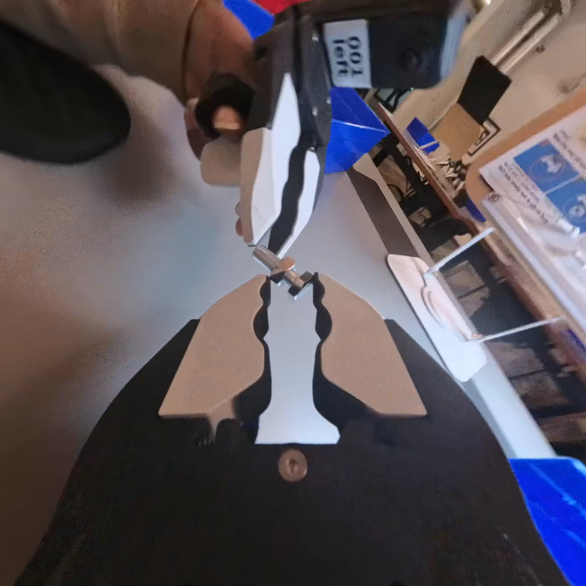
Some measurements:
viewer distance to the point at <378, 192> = 60.1 centimetres
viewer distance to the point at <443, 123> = 177.5 centimetres
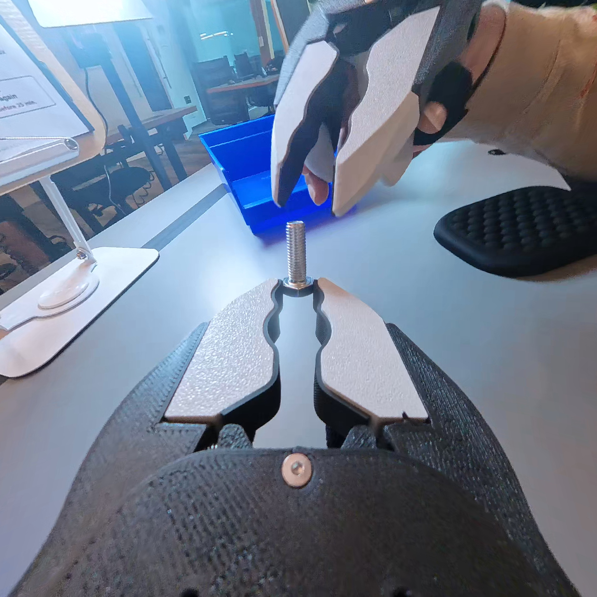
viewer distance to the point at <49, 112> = 28.1 centimetres
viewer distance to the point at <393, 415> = 6.4 centimetres
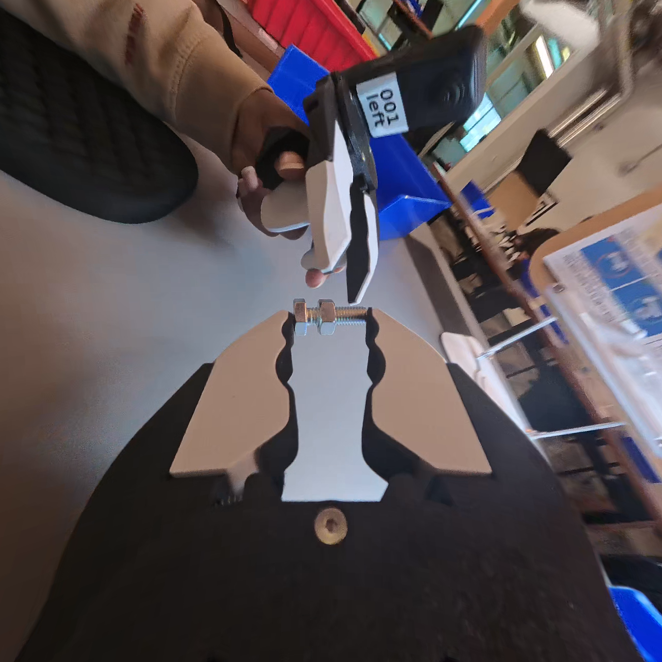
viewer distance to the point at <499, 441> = 6.8 centimetres
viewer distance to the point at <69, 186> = 16.4 centimetres
